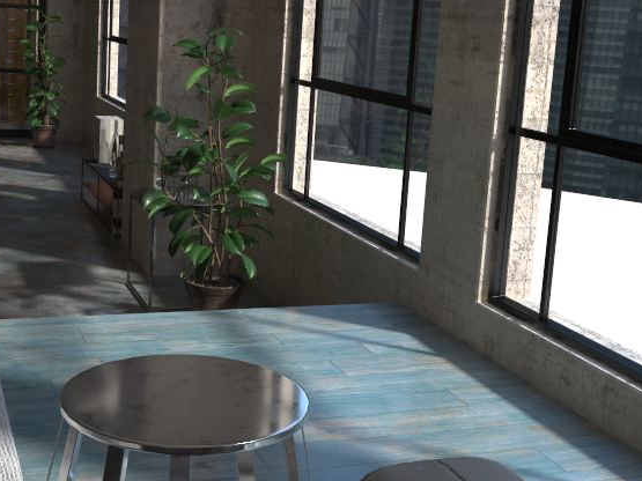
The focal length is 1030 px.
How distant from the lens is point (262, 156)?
237 inches

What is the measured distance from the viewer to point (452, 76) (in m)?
3.92

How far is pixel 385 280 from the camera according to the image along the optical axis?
14.8 feet

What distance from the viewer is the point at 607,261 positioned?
3219 millimetres

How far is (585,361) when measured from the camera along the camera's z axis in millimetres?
3228

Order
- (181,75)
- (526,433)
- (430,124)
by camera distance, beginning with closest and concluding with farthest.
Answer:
(526,433) < (430,124) < (181,75)

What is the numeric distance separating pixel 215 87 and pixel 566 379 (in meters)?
3.46

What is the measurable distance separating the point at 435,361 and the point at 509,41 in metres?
1.16

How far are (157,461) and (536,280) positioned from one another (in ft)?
5.02

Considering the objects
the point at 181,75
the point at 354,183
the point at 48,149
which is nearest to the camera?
the point at 354,183

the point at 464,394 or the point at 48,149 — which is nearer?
the point at 464,394

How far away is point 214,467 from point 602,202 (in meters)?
1.46

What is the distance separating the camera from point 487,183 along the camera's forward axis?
3.72 meters

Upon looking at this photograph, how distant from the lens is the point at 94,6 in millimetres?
11283

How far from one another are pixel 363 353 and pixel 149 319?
2.73ft

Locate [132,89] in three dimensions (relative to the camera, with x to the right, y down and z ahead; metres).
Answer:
(-1.24, -0.99, 6.66)

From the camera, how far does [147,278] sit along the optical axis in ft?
20.4

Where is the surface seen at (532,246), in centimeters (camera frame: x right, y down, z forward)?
(73, 2, 359)

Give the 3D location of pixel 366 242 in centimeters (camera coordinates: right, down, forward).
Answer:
(20, 1, 470)

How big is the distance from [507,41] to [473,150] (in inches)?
16.7

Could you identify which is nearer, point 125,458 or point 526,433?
point 125,458

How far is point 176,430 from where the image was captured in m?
1.70

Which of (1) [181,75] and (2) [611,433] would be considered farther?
(1) [181,75]
